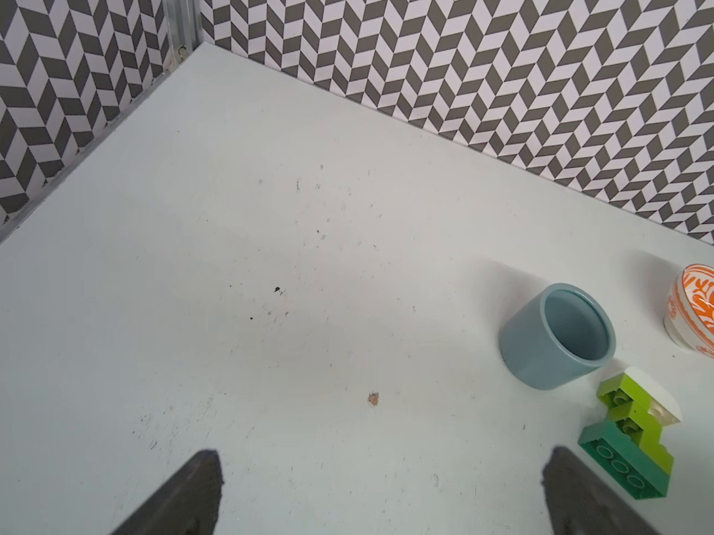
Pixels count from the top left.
1. Give me the range from the camera to the grey-blue cup near <543, 363>. In centimetres, please. Round it.
33
2. Estimate the physical length of the grey-blue cup near <543, 363> from the picture. In centimetres, please. Round it.
10
